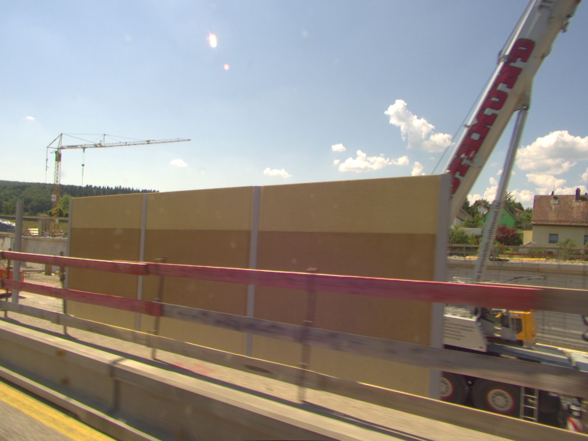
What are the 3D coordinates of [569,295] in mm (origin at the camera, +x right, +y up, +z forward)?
(17731, -4652, 23733)

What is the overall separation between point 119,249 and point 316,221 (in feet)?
27.4

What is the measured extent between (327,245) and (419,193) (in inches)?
98.4

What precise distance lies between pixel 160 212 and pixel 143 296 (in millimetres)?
2977

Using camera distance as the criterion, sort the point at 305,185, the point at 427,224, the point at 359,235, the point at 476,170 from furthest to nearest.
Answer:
the point at 476,170 → the point at 305,185 → the point at 359,235 → the point at 427,224

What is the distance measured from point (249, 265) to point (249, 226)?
3.53ft

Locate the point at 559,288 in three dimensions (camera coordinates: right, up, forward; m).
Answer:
(17.30, -4.30, 24.07)

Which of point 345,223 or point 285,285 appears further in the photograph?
point 285,285

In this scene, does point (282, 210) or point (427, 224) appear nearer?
point (427, 224)

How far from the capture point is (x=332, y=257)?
29.7 ft

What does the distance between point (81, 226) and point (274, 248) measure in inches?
387

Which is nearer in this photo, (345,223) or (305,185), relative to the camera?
(345,223)

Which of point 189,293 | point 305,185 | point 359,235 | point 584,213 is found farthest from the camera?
point 584,213

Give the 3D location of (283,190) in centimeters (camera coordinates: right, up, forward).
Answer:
(-30, 78, 989)

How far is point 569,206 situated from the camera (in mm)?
53138

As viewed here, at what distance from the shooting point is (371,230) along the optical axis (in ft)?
28.2

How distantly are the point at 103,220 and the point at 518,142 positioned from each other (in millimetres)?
15214

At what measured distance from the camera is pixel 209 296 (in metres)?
11.1

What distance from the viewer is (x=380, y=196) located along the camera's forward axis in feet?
27.9

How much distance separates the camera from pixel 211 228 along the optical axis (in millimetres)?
11198

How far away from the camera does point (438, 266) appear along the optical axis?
7.83 m

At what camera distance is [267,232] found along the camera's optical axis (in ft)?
33.2

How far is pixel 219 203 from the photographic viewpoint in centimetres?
1104
